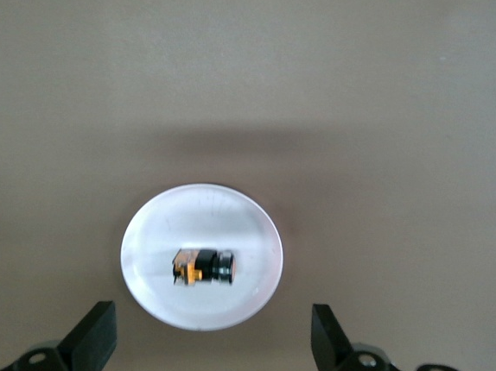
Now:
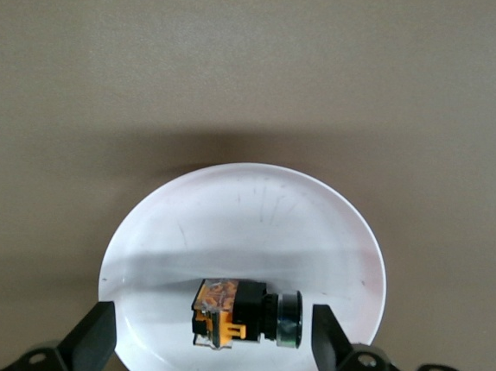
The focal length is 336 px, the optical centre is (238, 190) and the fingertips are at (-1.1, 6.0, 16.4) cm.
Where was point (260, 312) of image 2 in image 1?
[209, 264]
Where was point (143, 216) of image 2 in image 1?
[145, 214]
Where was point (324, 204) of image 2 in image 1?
[248, 206]
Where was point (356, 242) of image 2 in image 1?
[266, 227]
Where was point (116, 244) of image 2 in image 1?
[129, 230]
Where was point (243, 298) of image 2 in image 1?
[201, 257]
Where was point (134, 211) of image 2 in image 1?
[139, 212]
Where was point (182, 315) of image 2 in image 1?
[168, 269]
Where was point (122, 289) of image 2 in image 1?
[133, 255]
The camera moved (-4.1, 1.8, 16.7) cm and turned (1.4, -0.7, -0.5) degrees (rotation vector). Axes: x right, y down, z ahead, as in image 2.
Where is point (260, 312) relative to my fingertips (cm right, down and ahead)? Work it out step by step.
In image 1: (209, 264)
Lens distortion: small
Without the rotation = (209, 264) rotated by (-1.4, 0.7, 0.5) degrees = (212, 272)
Disparity in x = 212 - 260 = -48 px
Pixels from centre = 212 - 238 = -26 px
Depth = (focal length * move right - pixels from centre * move ahead) / disparity = (336 * (-4.1) - (-26) * 16.7) / (-48) = (-1377.6 - (-434.2)) / (-48) = -943.4 / (-48) = 19.7 cm
Right of the camera = (x - centre x) * depth / focal length = (260 - 238) * 19.7 / 336 = 1.3 cm
Down from the camera = (y - centre y) * depth / focal length = (312 - 190) * 19.7 / 336 = 7.2 cm
From the fingertips = (right, down, depth) - fingertips = (1.3, 7.2, 19.7) - (-1.1, 6.0, 16.4) = (2.4, 1.2, 3.3) cm
Would the fingertips close on that exact spot? no
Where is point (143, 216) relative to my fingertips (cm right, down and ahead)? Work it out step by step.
In image 1: (145, 214)
Lens distortion: small
Without the rotation = (145, 214) rotated by (-1.4, 0.7, 0.5) degrees = (149, 221)
Disparity in x = 149 - 143 = 6 px, too small to triangulate
Depth ~ 20.7 cm
Right of the camera = (x - centre x) * depth / focal length = (143 - 238) * 20.7 / 336 = -5.9 cm
Down from the camera = (y - centre y) * depth / focal length = (216 - 190) * 20.7 / 336 = 1.6 cm
From the fingertips = (right, down, depth) - fingertips = (-5.9, 1.6, 20.7) - (-1.1, 6.0, 16.4) = (-4.8, -4.4, 4.3) cm
Would the fingertips close on that exact spot? no
